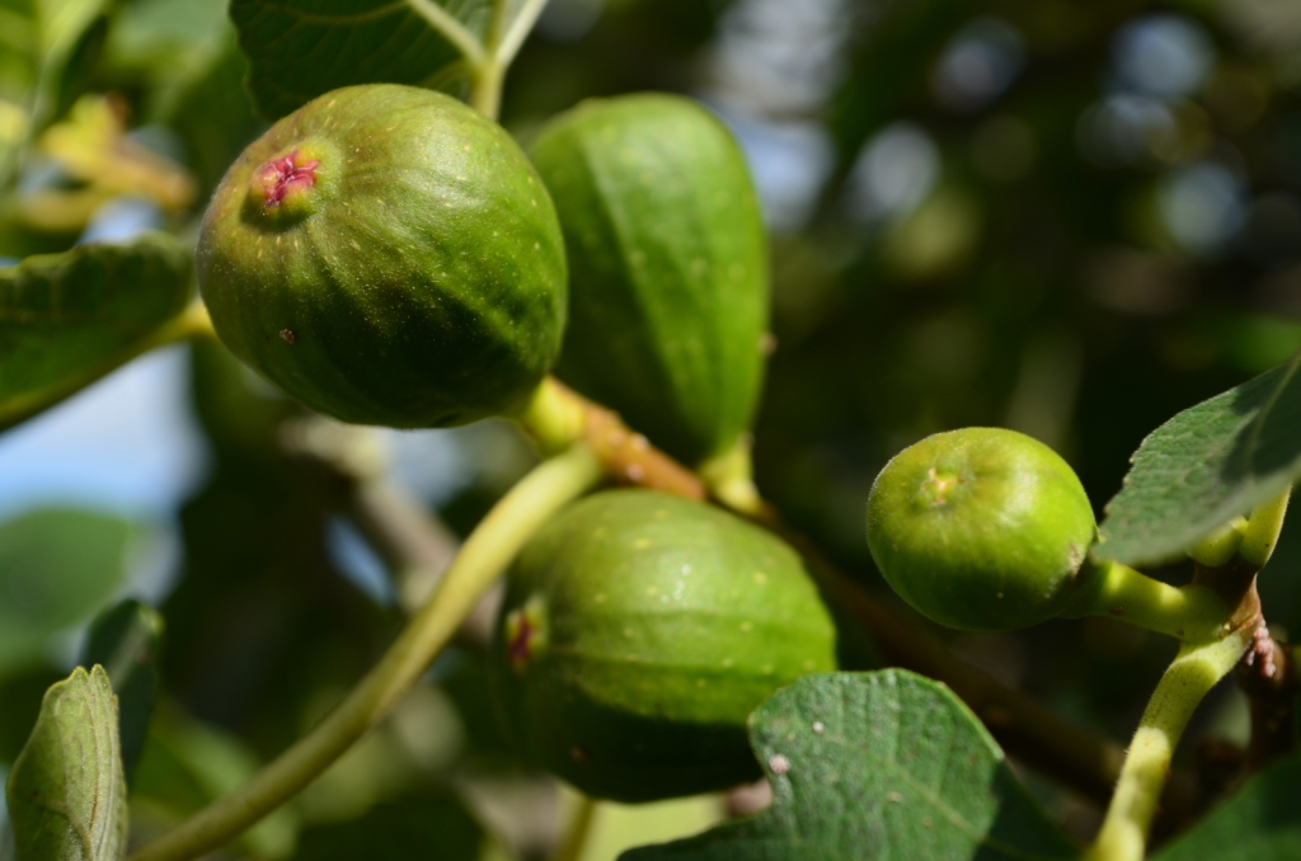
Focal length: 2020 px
- the green fig at (660,267) estimated length: 52 mm
- more distant of the green stem at (1151,603) / the green fig at (660,267): The green fig
- the green stem at (1151,603) length estimate: 15 mm
